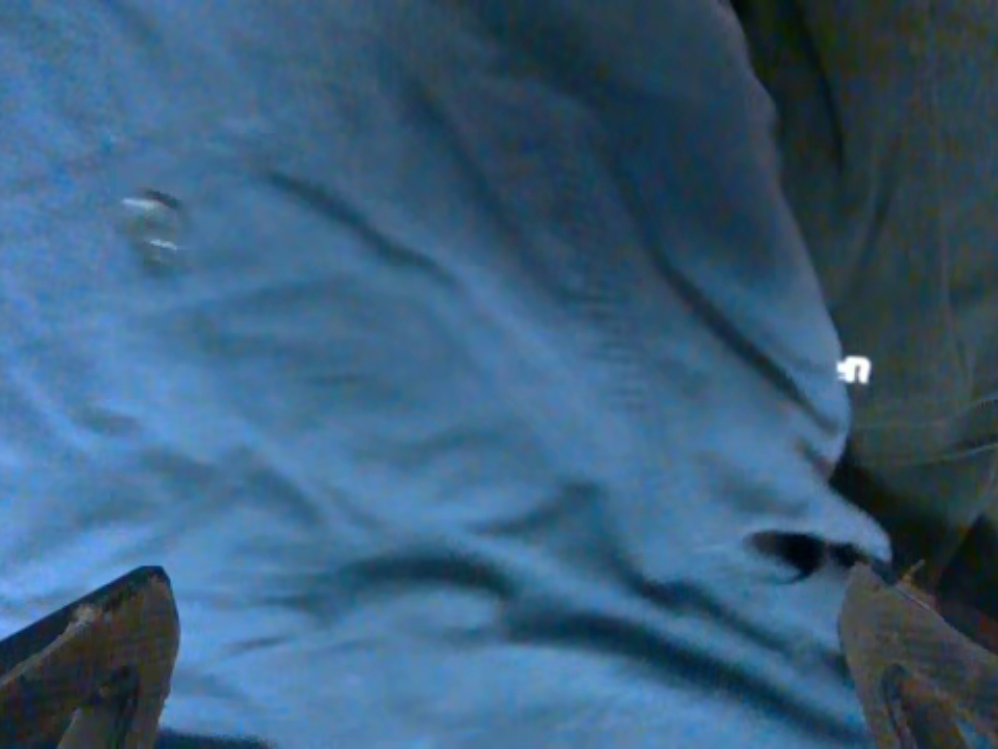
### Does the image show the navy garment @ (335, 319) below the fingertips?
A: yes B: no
B

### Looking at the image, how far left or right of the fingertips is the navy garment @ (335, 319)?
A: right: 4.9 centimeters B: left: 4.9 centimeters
B

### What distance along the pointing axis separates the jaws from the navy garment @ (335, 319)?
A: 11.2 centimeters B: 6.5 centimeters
A

